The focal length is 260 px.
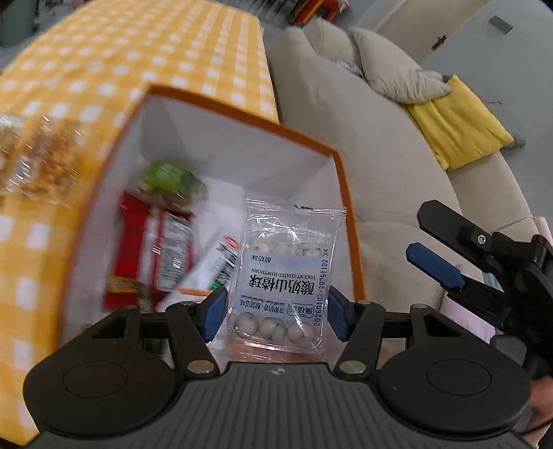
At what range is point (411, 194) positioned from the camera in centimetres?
57.8

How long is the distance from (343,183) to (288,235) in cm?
13.5

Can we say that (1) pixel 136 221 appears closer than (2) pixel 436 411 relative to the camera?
No

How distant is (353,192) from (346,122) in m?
0.23

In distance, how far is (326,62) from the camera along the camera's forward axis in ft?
2.54

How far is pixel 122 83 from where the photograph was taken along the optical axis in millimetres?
302

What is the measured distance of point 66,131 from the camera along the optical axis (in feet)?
0.66

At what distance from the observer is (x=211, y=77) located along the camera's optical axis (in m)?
0.40

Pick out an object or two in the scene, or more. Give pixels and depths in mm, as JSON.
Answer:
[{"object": "orange box", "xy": [345, 193], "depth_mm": 243}, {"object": "hawthorn packet", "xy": [287, 276], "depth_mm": 132}]

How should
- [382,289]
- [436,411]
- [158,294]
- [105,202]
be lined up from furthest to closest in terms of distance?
[382,289], [158,294], [105,202], [436,411]

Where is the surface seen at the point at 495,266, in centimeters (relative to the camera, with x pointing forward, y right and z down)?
(9.1, 10.6, 1.7)

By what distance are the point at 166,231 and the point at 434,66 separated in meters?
1.85

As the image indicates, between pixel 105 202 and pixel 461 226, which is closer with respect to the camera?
pixel 461 226

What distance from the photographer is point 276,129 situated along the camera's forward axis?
242mm

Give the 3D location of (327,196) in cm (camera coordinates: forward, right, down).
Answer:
(26.9, 5.2, -3.6)

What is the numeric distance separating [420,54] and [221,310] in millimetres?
3141

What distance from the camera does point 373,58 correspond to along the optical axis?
2.674 feet

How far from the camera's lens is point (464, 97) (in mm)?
762
